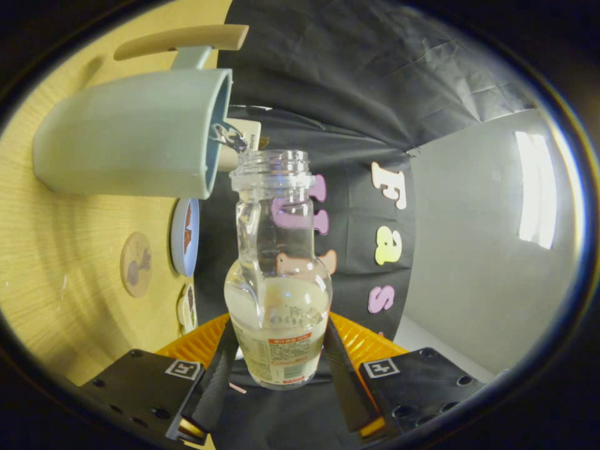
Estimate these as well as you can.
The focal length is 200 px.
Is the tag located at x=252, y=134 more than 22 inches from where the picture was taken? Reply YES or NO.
NO.

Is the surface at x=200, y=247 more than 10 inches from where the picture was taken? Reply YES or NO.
YES.

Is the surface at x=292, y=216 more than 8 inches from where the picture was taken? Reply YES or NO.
NO.

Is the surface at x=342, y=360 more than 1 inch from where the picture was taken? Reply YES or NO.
YES.

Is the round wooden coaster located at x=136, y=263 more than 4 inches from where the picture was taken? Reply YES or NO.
YES.

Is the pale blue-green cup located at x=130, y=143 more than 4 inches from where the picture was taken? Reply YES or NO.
NO.

